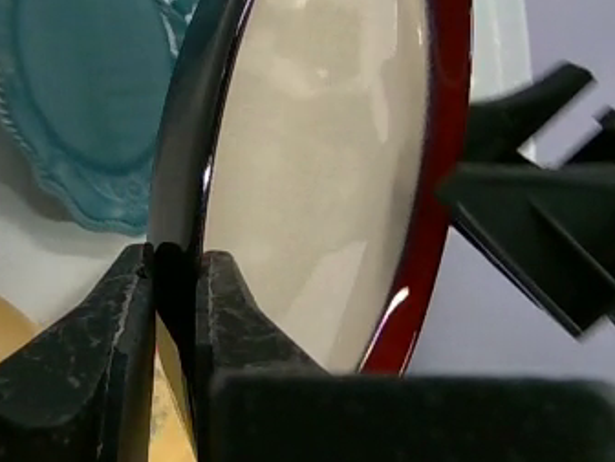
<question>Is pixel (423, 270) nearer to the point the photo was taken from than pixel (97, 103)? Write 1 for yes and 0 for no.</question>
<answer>1</answer>
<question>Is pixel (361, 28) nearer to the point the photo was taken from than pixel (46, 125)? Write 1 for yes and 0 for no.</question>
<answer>1</answer>
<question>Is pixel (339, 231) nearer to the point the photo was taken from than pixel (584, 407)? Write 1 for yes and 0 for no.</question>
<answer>0</answer>
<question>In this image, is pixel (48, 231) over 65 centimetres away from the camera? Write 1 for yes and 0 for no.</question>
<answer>0</answer>
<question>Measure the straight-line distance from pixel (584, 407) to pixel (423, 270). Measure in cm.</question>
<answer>26 centimetres</answer>
